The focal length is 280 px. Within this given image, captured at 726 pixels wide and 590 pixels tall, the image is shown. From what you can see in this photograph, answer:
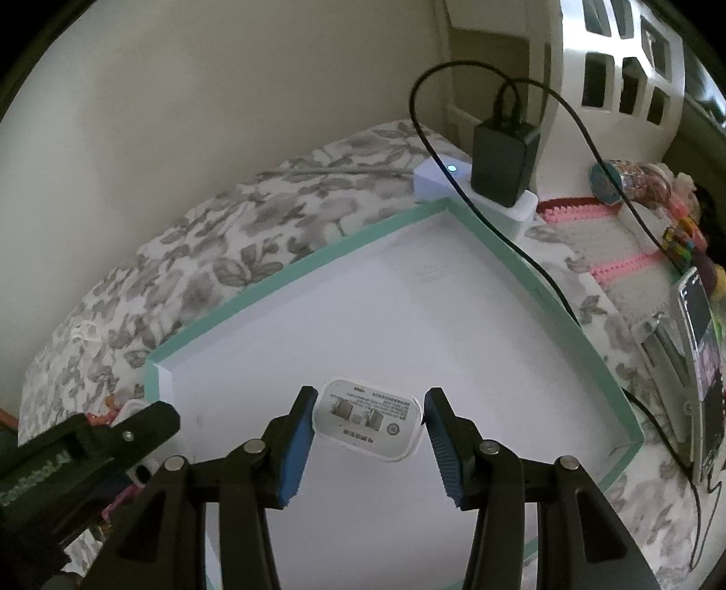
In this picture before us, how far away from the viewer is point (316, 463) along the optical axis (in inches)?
5.80

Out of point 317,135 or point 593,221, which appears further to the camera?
point 317,135

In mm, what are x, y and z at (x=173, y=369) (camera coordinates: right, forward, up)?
(-173, 205, -63)

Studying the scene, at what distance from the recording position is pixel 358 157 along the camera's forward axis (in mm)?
336

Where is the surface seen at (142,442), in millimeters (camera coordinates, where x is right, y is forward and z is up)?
(-99, 83, -62)

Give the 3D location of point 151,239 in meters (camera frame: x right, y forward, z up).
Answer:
(-0.352, 0.364, 0.102)

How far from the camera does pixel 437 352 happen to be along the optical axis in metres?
0.17

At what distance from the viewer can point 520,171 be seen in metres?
0.17

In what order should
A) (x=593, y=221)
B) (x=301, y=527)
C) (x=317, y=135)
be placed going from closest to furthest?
(x=301, y=527)
(x=593, y=221)
(x=317, y=135)

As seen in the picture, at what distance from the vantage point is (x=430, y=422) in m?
0.10

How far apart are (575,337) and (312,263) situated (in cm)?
18.9

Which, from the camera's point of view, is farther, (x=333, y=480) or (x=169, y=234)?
(x=169, y=234)

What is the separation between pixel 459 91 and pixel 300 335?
0.47m

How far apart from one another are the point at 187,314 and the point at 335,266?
0.530 feet

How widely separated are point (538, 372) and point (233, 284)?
0.26 meters

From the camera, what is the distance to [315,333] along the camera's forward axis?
0.20m

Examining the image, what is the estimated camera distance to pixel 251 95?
0.32m

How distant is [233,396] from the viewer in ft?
0.60

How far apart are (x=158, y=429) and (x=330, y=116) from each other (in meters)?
0.46

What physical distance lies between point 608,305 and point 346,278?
221mm

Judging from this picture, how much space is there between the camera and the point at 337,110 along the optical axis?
1.248ft

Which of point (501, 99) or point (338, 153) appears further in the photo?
point (338, 153)

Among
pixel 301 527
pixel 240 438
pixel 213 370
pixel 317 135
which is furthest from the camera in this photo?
pixel 317 135
